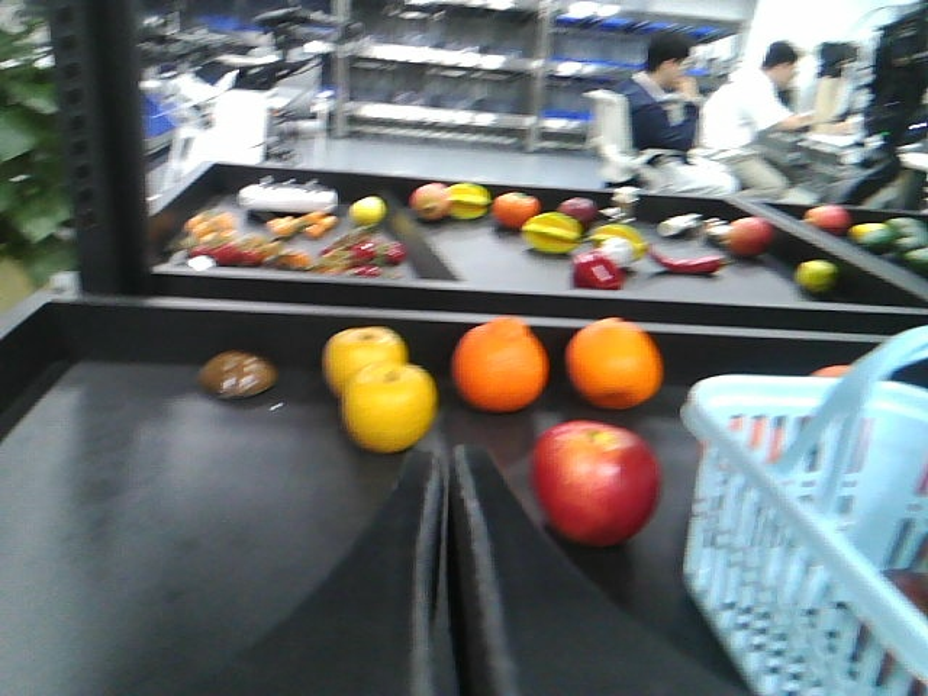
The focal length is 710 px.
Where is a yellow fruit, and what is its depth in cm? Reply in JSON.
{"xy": [387, 399], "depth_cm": 63.9}
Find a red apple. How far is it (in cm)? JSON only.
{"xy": [595, 470], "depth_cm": 53.3}
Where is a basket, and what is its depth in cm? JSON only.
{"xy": [785, 503], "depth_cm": 37.6}
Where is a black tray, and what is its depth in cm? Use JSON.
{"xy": [474, 267], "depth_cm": 123.3}
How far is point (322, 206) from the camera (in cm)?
139.8
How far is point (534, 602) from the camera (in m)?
0.074
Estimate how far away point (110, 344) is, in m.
0.772
